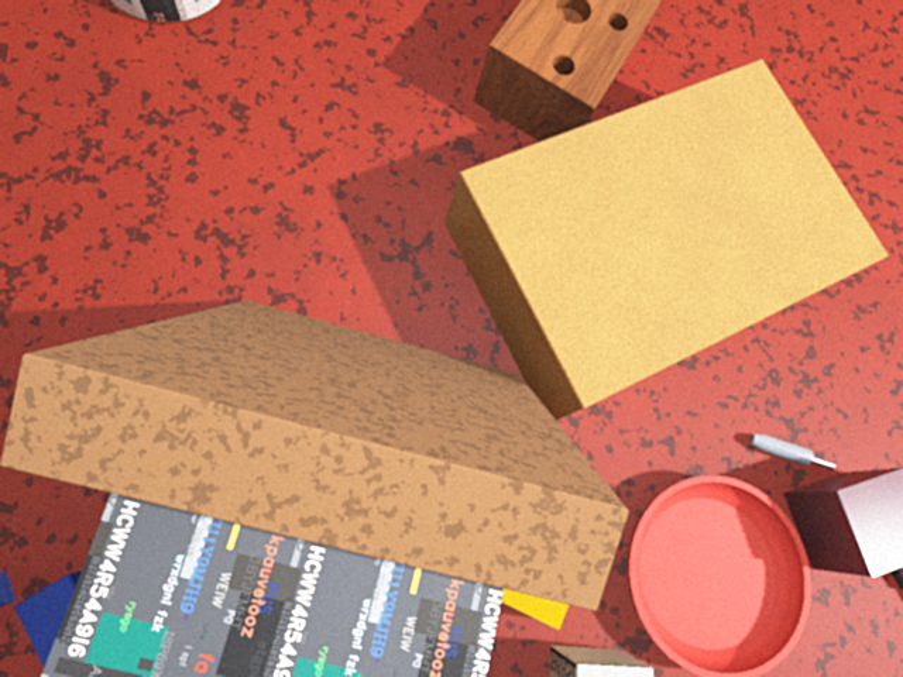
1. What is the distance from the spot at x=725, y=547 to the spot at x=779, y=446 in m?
Roughly 0.071 m.
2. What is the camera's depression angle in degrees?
Roughly 73°.
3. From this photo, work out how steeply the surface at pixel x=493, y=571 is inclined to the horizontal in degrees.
Roughly 23°.
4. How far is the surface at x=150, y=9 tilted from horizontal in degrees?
Roughly 90°.
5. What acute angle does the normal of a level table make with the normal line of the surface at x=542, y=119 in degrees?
Roughly 90°.
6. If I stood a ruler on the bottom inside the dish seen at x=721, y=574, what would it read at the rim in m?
Roughly 0.015 m.
